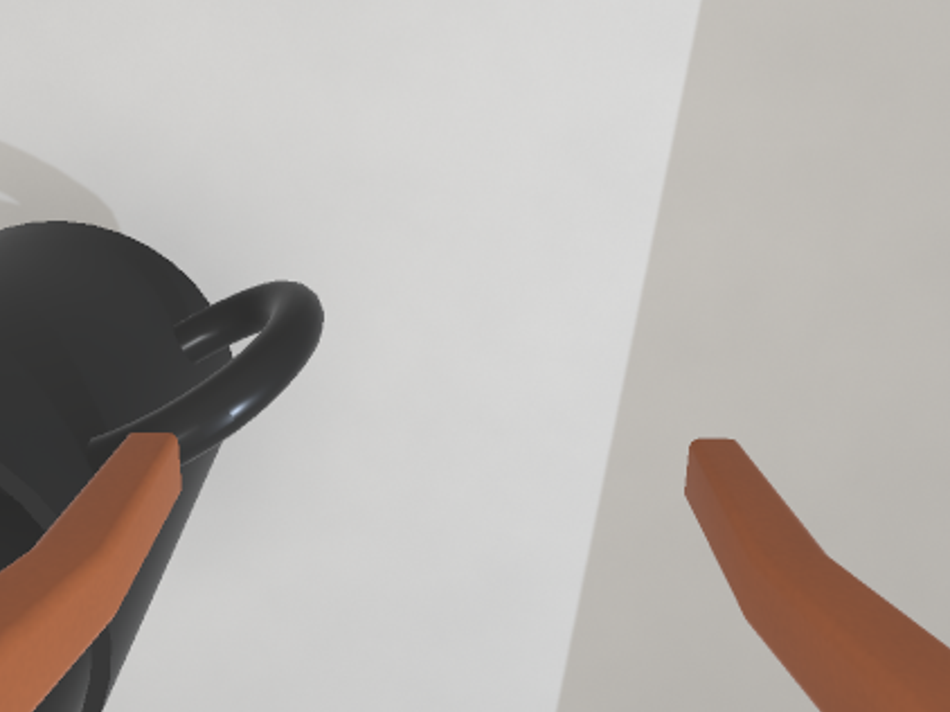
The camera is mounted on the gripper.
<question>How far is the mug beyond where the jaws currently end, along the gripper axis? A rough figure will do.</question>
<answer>29 millimeters.</answer>
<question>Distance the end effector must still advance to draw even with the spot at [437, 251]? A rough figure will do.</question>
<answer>113 millimeters.</answer>
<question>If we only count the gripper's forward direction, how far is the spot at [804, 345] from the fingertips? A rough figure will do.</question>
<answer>114 millimeters.</answer>
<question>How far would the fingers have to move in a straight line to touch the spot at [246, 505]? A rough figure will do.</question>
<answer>142 millimeters.</answer>
